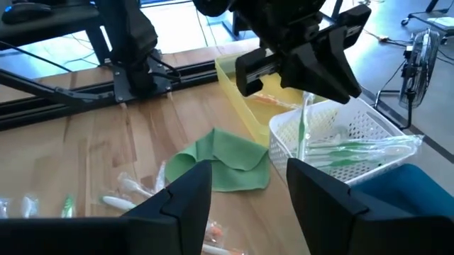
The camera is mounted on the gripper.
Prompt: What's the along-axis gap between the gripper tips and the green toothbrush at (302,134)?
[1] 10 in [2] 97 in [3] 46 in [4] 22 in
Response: 1

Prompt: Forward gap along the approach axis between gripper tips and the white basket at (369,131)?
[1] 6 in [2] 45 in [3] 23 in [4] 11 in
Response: 4

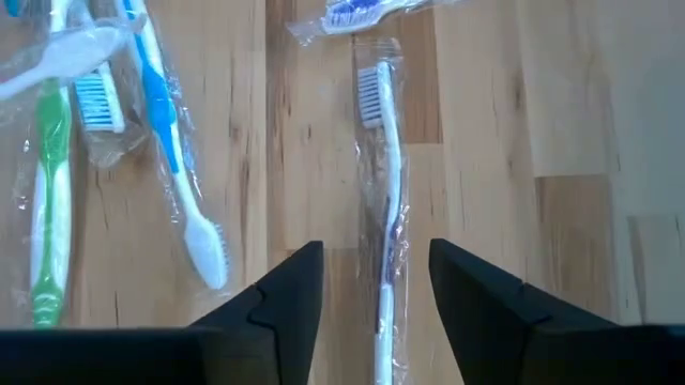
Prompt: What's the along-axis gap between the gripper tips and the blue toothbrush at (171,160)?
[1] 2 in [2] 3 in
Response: 1

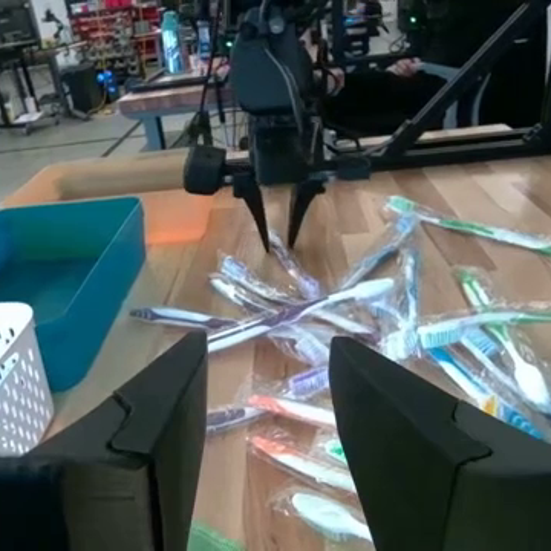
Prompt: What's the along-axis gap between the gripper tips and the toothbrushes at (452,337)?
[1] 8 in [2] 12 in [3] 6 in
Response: 1

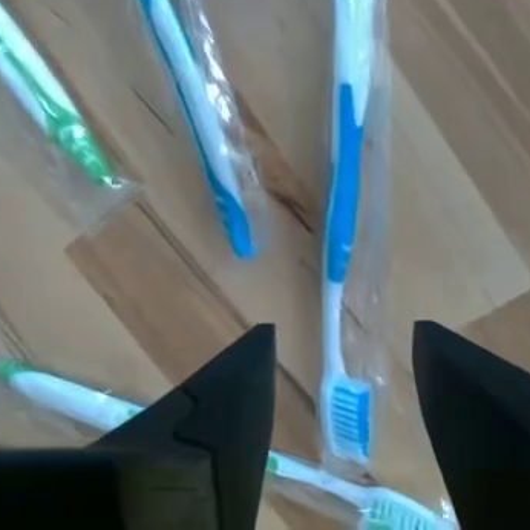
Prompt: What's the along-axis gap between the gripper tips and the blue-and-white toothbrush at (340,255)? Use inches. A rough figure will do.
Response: 2 in

